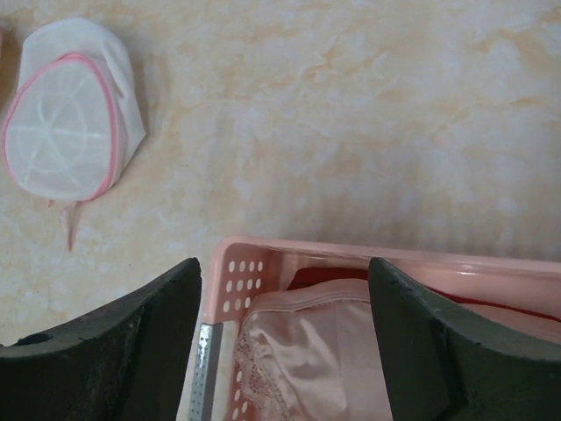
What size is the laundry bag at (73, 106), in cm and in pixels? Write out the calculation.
Physical span ≈ 19.5 cm
Edge pixels: (18, 185), (120, 41)
Apparent span = √((120 − 18)² + (185 − 41)²) = 176 px
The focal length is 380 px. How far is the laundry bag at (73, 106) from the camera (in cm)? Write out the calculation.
Distance from the camera = focal length × physical span / apparent span = 380 × 19.5 / 176 = 42.1 cm
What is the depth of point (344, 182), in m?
0.34
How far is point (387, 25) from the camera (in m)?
0.34
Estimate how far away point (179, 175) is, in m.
0.39
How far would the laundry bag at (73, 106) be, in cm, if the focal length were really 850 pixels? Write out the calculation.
Distance from the camera = focal length × physical span / apparent span = 850 × 19.5 / 176 = 94.2 cm
